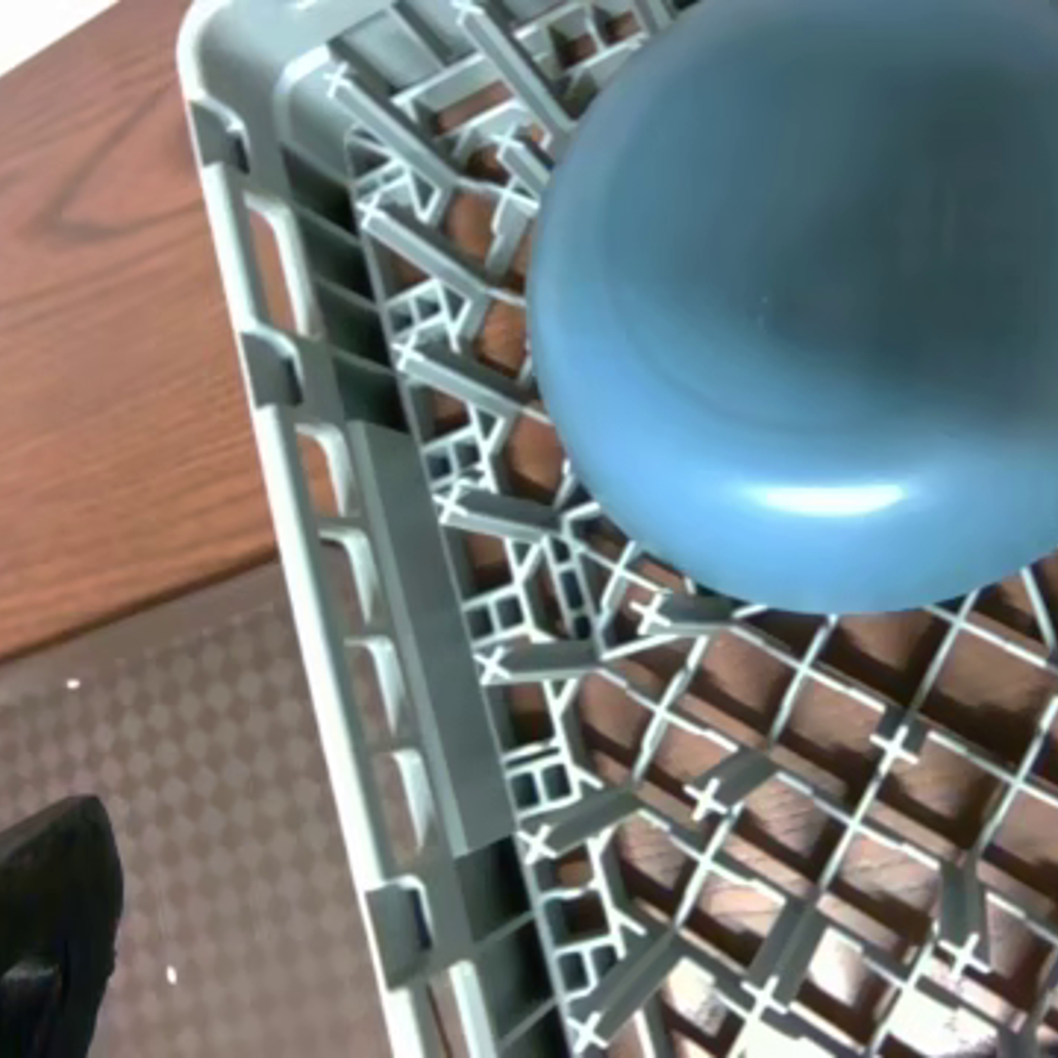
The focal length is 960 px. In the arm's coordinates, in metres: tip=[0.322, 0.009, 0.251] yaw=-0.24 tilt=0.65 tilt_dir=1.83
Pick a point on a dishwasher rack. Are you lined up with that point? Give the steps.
Dishwasher rack: at (492, 615)
Spot straight below the gripper: (869, 716)
Error right in the image ≈ -0.141 m
Error up in the image ≈ 0.035 m
Image right, in the arm's axes = (cos(yaw), sin(yaw)) = (cos(-0.24), sin(-0.24)) = (0.971, -0.238)
Image up, in the arm's axes = (-sin(yaw), cos(yaw)) = (0.238, 0.971)
Move = error right × image right + error up × image up = -0.141 × (0.971, -0.238) + 0.035 × (0.238, 0.971) = (-0.129, 0.068) m
Goal = tip + move = (0.322, 0.009) + (-0.129, 0.068) = (0.193, 0.077) m
Distance to move = √((-0.129)² + 0.068²) = 0.146 m
Lined up (within 0.02 m)? 0.146 ≥ 0.02, so no
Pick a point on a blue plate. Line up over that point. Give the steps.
Blue plate: at (871, 260)
Spot straight below the gripper: (869, 716)
Error right in the image ≈ 0.015 m
Error up in the image ≈ 0.121 m
Image right, in the arm's axes = (cos(yaw), sin(yaw)) = (cos(-0.24), sin(-0.24)) = (0.971, -0.238)
Image up, in the arm's axes = (-sin(yaw), cos(yaw)) = (0.238, 0.971)
Move = error right × image right + error up × image up = 0.015 × (0.971, -0.238) + 0.121 × (0.238, 0.971) = (0.043, 0.114) m
Goal = tip + move = (0.322, 0.009) + (0.043, 0.114) = (0.365, 0.123) m
Distance to move = √(0.043² + 0.114²) = 0.122 m
Already lined up (within 0.02 m)? 0.122 ≥ 0.02, so no
